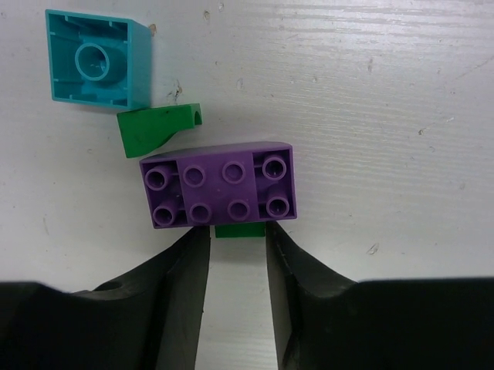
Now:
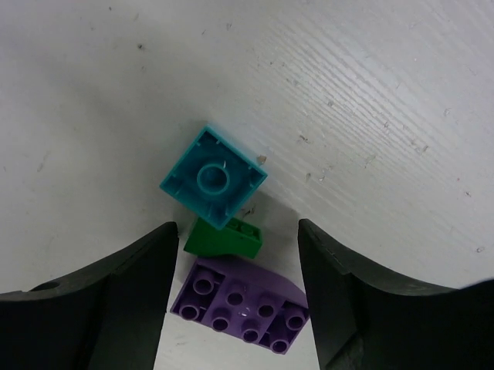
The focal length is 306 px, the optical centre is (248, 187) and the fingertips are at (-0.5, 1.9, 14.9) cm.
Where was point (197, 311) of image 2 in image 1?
[168, 209]
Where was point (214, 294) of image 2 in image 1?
[179, 187]
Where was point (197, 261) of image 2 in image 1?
[142, 161]
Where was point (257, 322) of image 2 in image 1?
[236, 191]
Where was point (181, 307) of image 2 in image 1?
[153, 214]
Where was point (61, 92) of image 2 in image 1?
out of view
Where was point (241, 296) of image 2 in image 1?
[199, 169]
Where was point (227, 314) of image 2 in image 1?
[201, 198]
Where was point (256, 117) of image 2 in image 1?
out of view
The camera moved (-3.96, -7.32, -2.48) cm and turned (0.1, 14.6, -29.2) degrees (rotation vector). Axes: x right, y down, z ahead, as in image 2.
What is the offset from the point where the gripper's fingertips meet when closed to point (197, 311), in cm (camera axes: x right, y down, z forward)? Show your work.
Match in image 1: (168, 209)
Lens distortion: small
Without the rotation = (168, 209) rotated by (-0.1, -14.6, 29.2) degrees = (79, 145)
Disparity in y = 145 - 311 = -166 px
Pixels from centre = 145 - 187 = -42 px
Depth = (focal length * move down - pixels from centre * move ahead) / disparity = (306 * (-7.32) - (-42) * (-2.48)) / (-166) = (-2239.92 - 104.16) / (-166) = -2344.08 / (-166) = 14.1 cm
Right of the camera = (x - centre x) * depth / focal length = (197 - 248) * 14.1 / 306 = -2.4 cm
Down from the camera = (y - centre y) * depth / focal length = (311 - 187) * 14.1 / 306 = 5.7 cm
Offset = (right, down, depth) - fingertips = (-2.4, 5.7, 14.1) - (-0.5, 1.9, 14.9) = (-1.9, 3.8, -0.8) cm
Between the fingers? no
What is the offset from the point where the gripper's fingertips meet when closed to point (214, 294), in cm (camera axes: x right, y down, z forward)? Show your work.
Match in image 1: (179, 187)
Lens distortion: small
Without the rotation = (179, 187) rotated by (-0.1, -14.6, 29.2) degrees = (104, 130)
Disparity in y = 130 - 294 = -164 px
Pixels from centre = 130 - 187 = -57 px
Depth = (focal length * move down - pixels from centre * move ahead) / disparity = (306 * (-7.32) - (-57) * (-2.48)) / (-164) = (-2239.92 - 141.36) / (-164) = -2381.28 / (-164) = 14.5 cm
Right of the camera = (x - centre x) * depth / focal length = (214 - 248) * 14.5 / 306 = -1.6 cm
Down from the camera = (y - centre y) * depth / focal length = (294 - 187) * 14.5 / 306 = 5.1 cm
Offset = (right, down, depth) - fingertips = (-1.6, 5.1, 14.5) - (-0.5, 1.9, 14.9) = (-1.1, 3.2, -0.4) cm
Between the fingers? maybe
